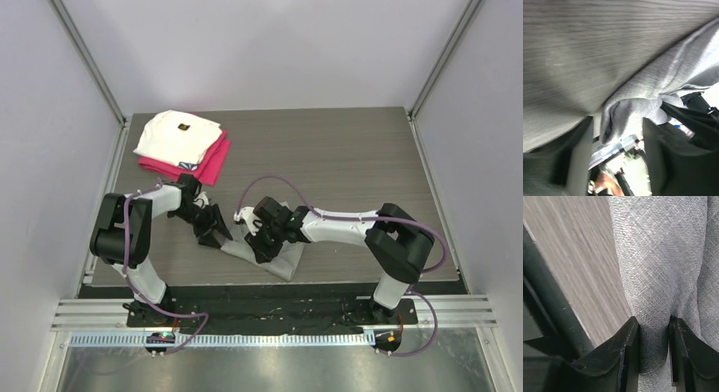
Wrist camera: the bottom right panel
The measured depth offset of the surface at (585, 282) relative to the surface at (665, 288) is 5.6 cm.
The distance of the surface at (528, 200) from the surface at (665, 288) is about 11.7 cm.
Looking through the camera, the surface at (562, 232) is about 17.4 cm away.
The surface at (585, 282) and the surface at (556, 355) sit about 7.3 cm from each other.
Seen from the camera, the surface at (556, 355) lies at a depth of 21.3 cm.
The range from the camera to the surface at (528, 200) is 17.8 cm.
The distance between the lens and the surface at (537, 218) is 18.0 cm.
